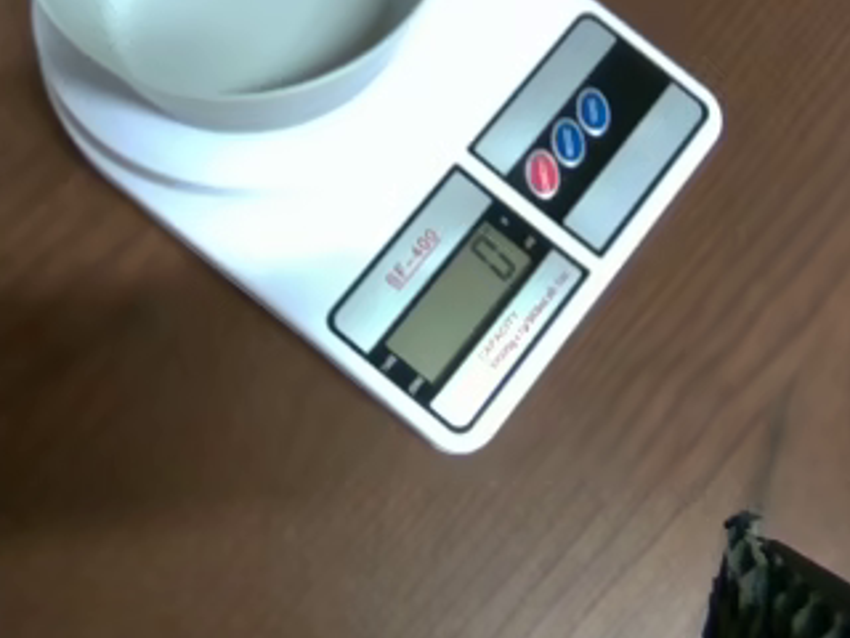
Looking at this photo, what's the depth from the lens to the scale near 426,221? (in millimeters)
Depth: 273 millimeters.
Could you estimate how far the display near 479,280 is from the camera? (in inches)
I'd say 10.7 inches.
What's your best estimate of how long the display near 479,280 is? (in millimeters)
Around 50 millimeters, longest side.
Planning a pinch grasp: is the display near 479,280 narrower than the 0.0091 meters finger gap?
No.
